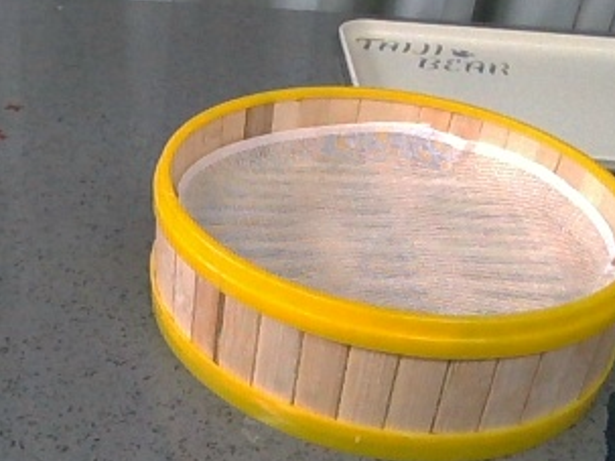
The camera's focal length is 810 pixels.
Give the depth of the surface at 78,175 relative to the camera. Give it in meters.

~0.480 m

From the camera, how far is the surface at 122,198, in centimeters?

~46.5 cm

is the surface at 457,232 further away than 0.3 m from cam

yep

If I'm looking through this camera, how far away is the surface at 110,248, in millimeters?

~417 mm

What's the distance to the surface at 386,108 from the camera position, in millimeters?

~476 mm

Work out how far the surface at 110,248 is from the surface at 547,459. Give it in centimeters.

~22.9 cm

